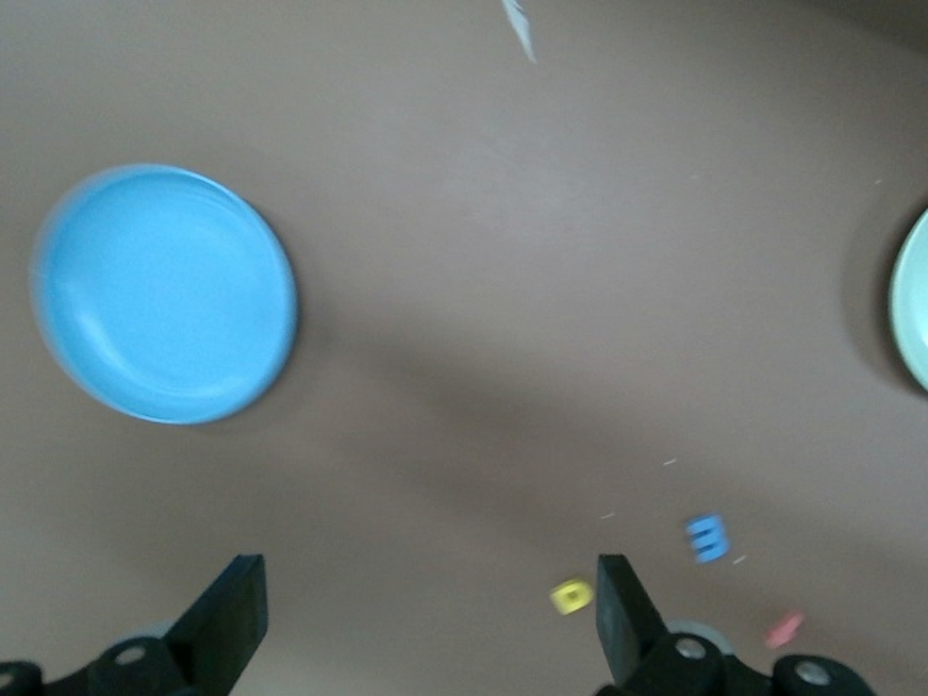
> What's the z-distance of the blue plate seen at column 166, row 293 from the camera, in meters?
0.448 metres
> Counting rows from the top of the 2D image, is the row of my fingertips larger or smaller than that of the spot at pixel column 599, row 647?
smaller
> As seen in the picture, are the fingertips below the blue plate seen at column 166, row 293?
yes
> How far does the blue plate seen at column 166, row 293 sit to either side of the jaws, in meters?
left 0.233 metres
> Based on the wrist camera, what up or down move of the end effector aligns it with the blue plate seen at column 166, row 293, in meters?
up 0.086 metres
